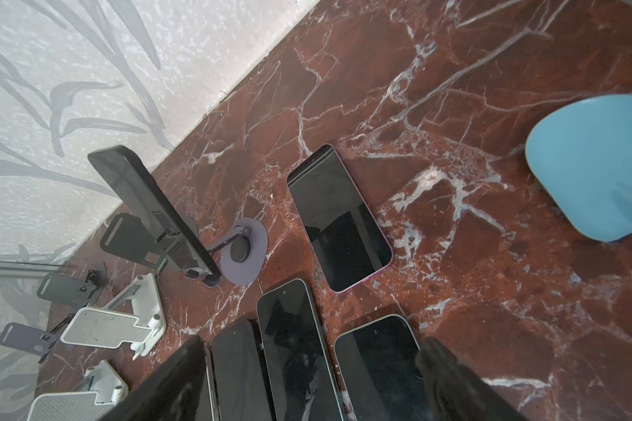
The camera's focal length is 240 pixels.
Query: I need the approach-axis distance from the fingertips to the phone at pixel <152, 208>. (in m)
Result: approximately 0.125 meters
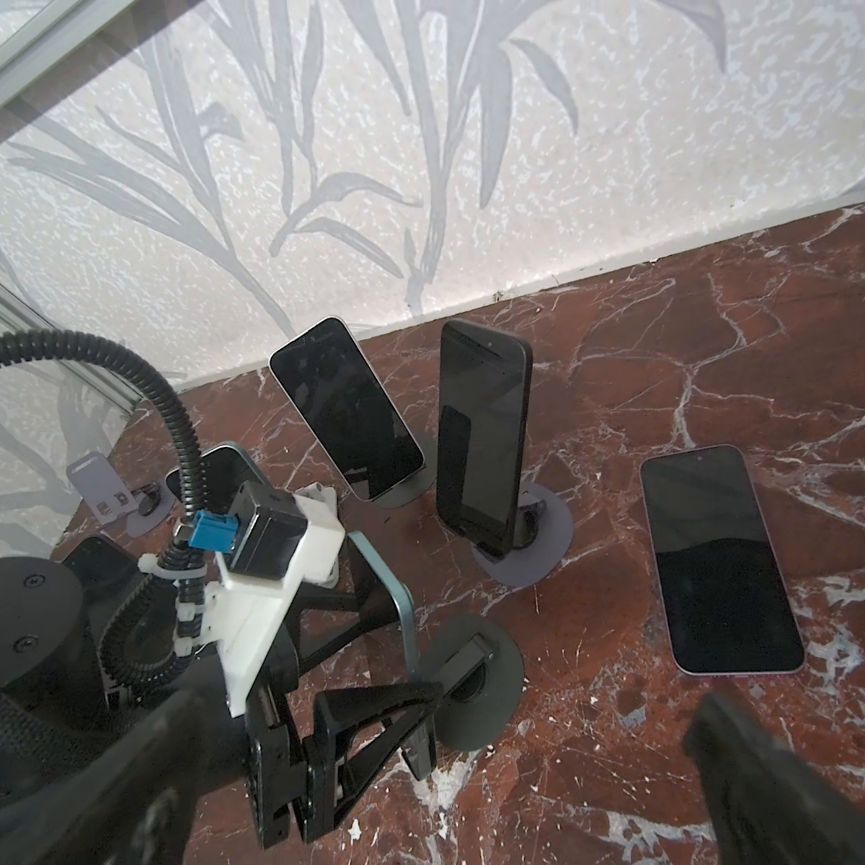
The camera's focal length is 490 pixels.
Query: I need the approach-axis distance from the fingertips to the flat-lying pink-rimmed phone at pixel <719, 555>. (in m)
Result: approximately 0.194 meters
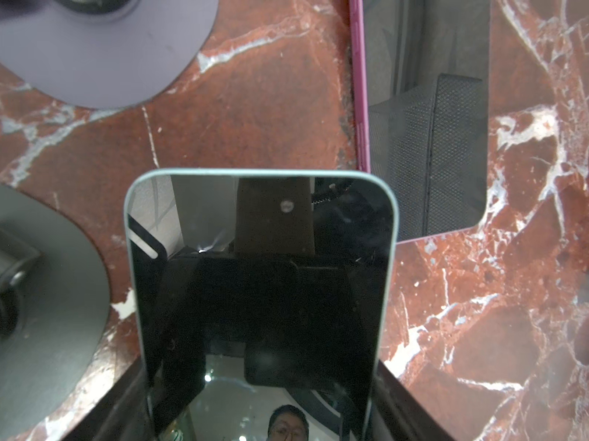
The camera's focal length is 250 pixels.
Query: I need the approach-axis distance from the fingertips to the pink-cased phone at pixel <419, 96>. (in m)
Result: approximately 0.063 meters
